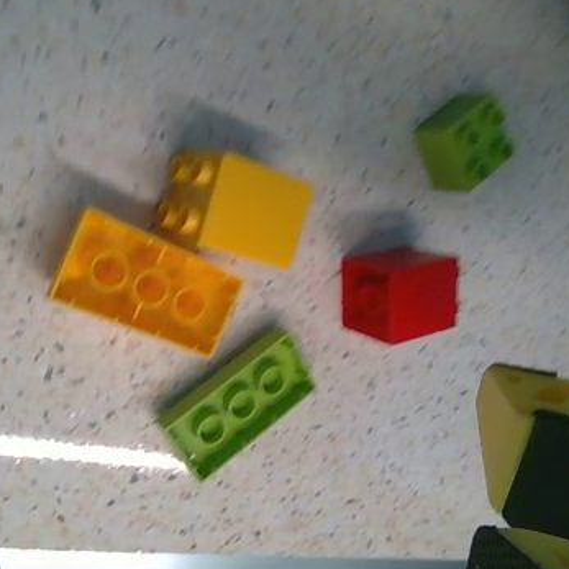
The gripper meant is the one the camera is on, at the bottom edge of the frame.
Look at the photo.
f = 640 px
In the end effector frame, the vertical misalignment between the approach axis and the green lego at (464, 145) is 0.7in up.
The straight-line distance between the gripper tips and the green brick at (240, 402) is 6.6in.
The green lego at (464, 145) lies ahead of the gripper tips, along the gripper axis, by 8.1in.
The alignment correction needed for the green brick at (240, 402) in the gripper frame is 0.1in right and 2.9in down.
